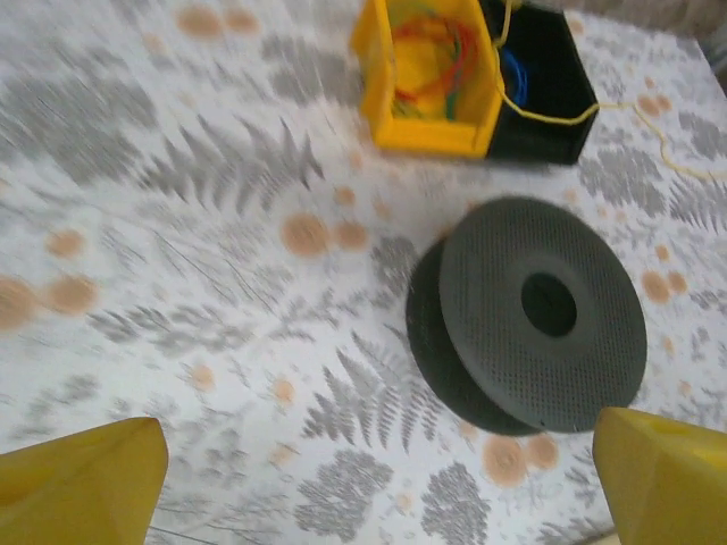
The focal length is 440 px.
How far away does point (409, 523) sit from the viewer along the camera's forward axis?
32.3 centimetres

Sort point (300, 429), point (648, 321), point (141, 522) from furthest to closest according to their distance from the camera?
point (648, 321) → point (300, 429) → point (141, 522)

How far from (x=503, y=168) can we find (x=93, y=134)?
39.6cm

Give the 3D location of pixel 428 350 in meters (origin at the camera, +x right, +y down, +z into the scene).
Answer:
(0.052, 0.065, 0.373)

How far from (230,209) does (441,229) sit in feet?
0.65

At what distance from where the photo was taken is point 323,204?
0.40m

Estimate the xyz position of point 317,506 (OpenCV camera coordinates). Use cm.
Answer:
(-3.5, 16.3, 30.7)

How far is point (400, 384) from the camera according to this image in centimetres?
35.9

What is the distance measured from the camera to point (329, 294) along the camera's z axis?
367mm

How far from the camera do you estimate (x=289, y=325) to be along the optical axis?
1.135ft

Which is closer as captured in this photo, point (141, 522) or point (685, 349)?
point (141, 522)

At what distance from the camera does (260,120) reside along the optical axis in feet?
1.33

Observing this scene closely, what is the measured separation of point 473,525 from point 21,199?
1.353 ft

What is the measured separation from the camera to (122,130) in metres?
0.36

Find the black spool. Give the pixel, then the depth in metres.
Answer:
(534, 312), 0.375 metres

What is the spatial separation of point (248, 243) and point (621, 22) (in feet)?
2.37

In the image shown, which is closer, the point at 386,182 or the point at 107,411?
the point at 107,411

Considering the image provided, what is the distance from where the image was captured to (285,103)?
423 millimetres
